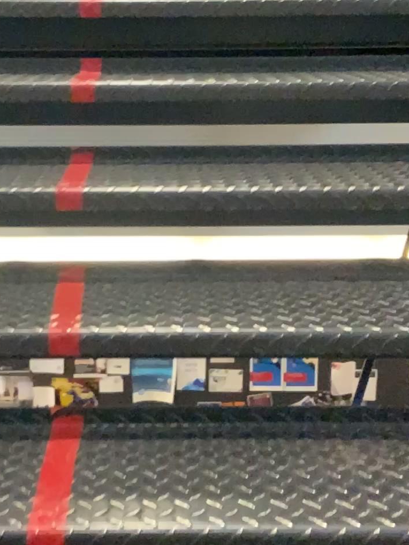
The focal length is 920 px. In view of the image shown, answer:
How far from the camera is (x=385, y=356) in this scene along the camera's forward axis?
1.46 metres

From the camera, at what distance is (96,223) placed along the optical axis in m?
1.78

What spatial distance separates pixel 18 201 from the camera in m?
1.70

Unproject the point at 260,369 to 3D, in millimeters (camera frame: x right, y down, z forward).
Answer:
(87, 152, 1458)

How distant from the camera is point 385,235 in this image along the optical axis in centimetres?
181

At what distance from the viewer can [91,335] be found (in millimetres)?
1430

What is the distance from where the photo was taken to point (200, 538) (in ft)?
3.94

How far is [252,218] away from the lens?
5.73 ft

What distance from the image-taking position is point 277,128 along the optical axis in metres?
2.01

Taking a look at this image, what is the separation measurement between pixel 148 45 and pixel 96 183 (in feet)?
2.11

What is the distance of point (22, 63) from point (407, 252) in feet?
3.32

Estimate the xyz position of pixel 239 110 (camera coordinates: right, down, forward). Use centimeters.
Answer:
(8, -36, 205)

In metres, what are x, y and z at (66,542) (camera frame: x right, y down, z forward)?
(-0.18, 0.35, 1.19)

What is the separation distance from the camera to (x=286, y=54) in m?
2.22
